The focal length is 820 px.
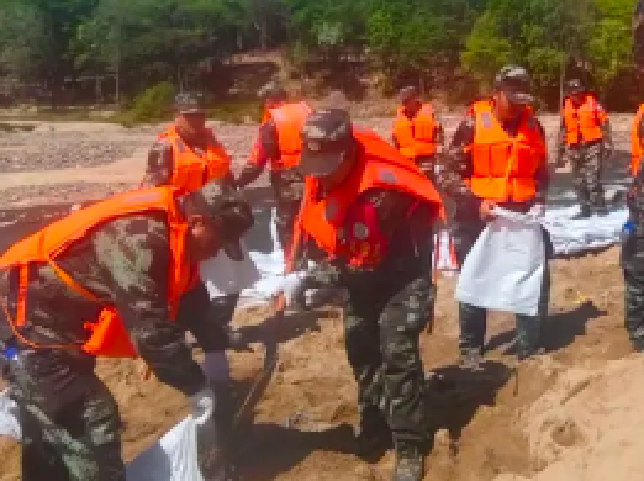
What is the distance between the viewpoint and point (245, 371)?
542cm

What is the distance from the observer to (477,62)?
3391 centimetres

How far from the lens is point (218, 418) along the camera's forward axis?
4.35 meters

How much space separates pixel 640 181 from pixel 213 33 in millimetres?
42292

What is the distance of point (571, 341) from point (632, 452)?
2292 millimetres

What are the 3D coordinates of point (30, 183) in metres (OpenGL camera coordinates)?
(-5.58, 1.21, -17.31)

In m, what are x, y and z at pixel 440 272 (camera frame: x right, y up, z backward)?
(1.03, -0.27, -7.06)

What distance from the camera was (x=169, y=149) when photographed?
621cm

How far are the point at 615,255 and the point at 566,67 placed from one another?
26677 millimetres

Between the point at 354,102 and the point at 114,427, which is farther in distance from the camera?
the point at 354,102

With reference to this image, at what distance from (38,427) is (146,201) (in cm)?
110

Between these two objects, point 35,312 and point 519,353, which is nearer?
point 35,312

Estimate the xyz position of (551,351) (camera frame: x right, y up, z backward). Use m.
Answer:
(1.43, -0.69, -5.03)

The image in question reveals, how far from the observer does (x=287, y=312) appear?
6.43 meters

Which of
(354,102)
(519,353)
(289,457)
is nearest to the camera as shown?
(289,457)

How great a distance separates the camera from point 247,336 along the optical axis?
6144 mm

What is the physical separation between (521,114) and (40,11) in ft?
142

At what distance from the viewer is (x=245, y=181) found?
239 inches

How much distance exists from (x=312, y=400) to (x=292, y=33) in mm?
40898

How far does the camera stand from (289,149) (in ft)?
19.9

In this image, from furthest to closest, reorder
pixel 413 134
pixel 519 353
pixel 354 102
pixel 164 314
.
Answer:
pixel 354 102, pixel 413 134, pixel 519 353, pixel 164 314

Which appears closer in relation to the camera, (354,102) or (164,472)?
(164,472)

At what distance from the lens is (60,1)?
44.6 meters
